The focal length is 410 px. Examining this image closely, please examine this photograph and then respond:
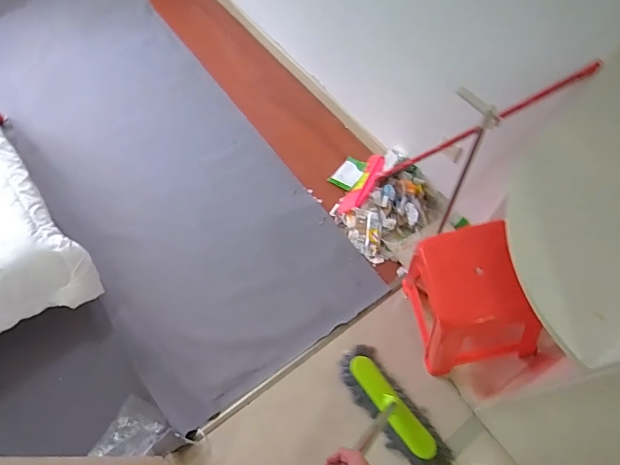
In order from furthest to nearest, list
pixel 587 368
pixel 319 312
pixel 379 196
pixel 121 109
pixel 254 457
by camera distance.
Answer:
1. pixel 121 109
2. pixel 379 196
3. pixel 319 312
4. pixel 254 457
5. pixel 587 368

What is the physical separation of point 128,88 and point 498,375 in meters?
2.049

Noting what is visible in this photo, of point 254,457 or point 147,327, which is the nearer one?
point 254,457

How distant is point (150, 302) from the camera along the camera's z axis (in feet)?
5.384

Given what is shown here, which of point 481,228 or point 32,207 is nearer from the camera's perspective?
point 481,228

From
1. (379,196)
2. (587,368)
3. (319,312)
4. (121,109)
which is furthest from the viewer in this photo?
(121,109)

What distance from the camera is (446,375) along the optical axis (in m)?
1.452

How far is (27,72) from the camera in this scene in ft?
6.587

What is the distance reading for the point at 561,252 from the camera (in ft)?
2.916

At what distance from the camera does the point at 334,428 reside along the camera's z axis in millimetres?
1301

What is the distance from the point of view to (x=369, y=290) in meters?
1.555

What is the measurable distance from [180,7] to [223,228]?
142.8 cm

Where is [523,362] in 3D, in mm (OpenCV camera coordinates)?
(688, 419, 1314)

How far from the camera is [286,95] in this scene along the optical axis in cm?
215.7

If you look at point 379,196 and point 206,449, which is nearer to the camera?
point 206,449

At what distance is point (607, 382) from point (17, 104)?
246.1cm

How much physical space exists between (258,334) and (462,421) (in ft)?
2.503

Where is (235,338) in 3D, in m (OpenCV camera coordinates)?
(-0.280, 0.396, 1.531)

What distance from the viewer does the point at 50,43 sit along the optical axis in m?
2.118

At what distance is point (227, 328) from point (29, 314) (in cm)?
65.1

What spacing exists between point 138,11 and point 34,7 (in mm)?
565

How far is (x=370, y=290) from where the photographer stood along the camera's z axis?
5.113 feet

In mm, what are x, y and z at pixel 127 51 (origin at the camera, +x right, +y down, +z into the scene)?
(-954, -948, 2133)
